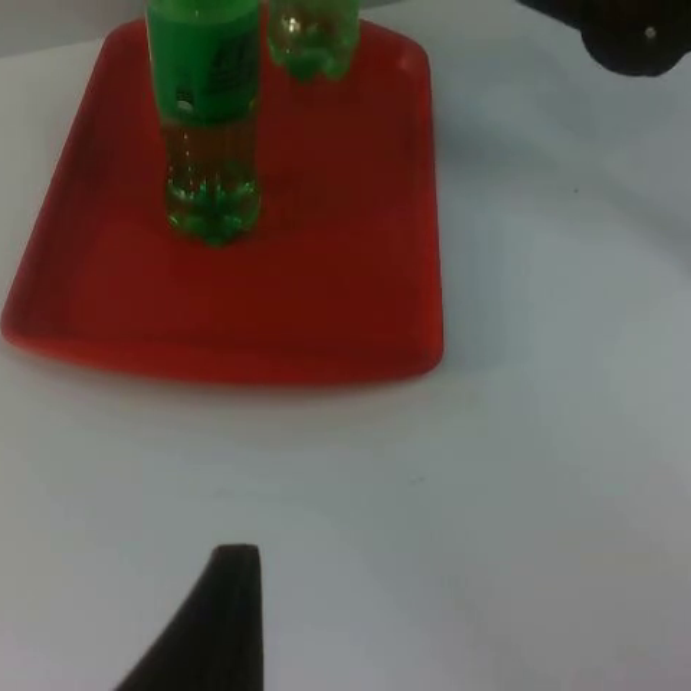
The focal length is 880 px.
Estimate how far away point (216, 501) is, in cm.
44.9
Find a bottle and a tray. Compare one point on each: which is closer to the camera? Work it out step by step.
Bottle: at (202, 39), depth ≈ 45.1 cm
Tray: at (327, 298), depth ≈ 54.0 cm
Compare the depths: 45.1 < 54.0
Answer: bottle
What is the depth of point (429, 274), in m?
0.549
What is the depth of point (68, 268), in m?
0.545
